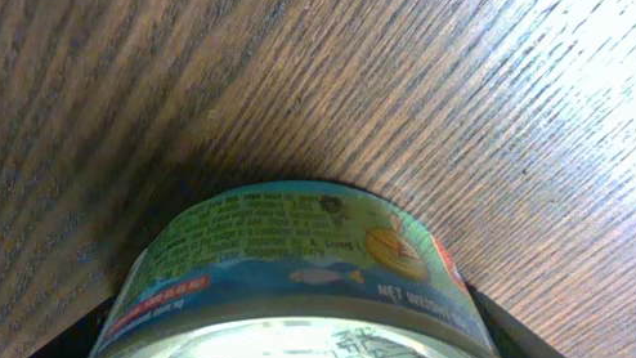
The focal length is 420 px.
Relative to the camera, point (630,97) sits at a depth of 73 mm.
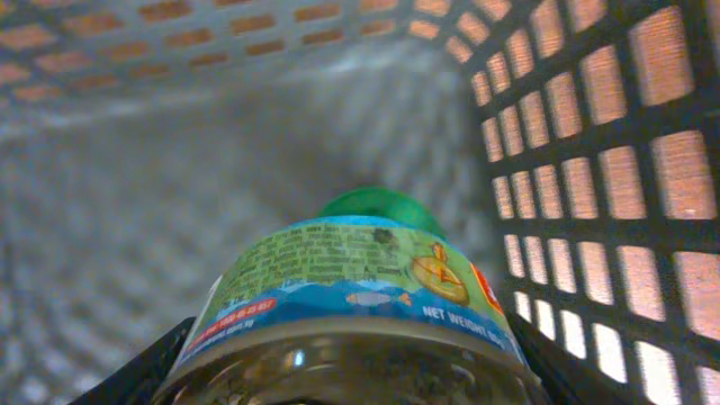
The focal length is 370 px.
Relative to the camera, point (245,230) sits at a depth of 246 mm.
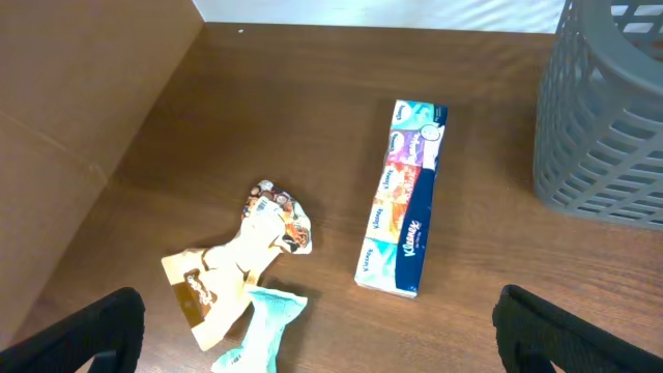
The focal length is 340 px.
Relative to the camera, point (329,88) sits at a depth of 606 mm.
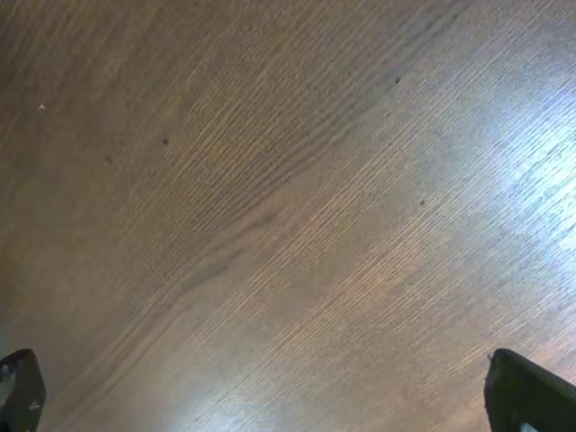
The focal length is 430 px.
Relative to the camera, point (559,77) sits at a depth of 257 mm.
